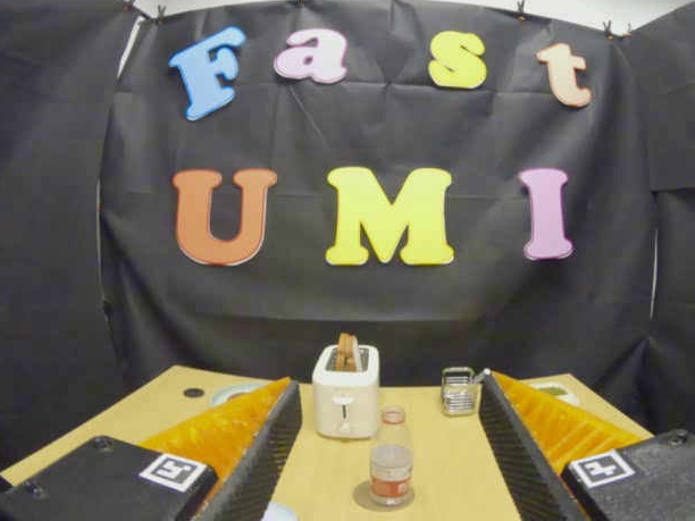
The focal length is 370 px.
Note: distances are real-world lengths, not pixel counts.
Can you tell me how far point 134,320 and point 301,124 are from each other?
33.81 inches

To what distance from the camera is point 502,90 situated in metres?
0.968

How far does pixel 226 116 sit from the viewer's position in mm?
1022

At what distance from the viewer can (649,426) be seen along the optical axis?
0.871m

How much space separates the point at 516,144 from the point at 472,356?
0.719 m

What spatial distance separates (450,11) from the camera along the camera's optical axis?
3.176 feet

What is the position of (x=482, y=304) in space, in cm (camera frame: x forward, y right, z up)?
(96.9, 36.5, -14.4)

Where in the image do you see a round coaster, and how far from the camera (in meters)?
(363, 497), 0.454 meters

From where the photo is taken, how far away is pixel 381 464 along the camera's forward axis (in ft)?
1.439

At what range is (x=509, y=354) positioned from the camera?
976 millimetres

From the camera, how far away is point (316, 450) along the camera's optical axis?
0.597m

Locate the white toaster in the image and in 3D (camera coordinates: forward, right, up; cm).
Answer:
[346, 392], at (63.3, -0.6, -27.2)

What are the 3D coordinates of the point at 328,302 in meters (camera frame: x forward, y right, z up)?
(0.992, -0.051, -0.129)

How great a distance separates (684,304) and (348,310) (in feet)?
3.486

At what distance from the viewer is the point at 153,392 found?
0.774 meters

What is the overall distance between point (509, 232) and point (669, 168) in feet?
2.129
